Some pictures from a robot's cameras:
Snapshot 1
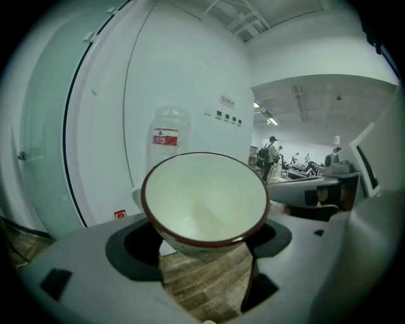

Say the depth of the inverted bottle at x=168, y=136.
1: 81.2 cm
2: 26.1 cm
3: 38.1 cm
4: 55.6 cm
4
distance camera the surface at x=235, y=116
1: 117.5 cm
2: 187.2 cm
1
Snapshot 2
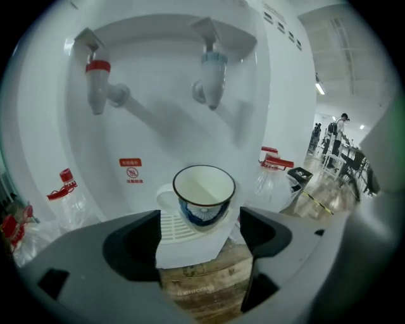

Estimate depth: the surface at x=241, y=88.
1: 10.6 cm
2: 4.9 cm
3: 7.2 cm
1
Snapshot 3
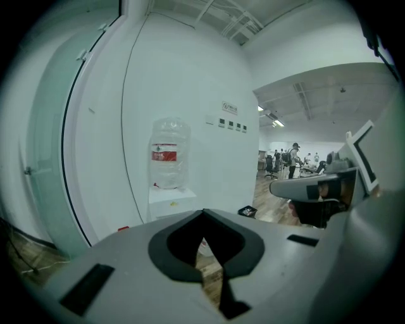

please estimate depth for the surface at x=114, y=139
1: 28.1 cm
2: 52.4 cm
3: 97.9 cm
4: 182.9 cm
2
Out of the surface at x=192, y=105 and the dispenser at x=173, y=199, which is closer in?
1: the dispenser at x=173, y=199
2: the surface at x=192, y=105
1
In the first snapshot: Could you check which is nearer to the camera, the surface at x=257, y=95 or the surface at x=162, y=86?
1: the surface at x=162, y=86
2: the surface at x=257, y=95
1
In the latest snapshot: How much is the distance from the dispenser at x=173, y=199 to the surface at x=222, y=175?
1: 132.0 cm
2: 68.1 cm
2
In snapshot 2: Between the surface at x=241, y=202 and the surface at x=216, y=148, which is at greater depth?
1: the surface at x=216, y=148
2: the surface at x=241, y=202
2
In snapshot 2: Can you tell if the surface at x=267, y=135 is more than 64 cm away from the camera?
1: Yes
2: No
2
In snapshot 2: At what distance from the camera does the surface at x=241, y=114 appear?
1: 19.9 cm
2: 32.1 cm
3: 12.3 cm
3
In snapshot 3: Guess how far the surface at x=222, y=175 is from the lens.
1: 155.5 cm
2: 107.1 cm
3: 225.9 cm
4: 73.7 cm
2
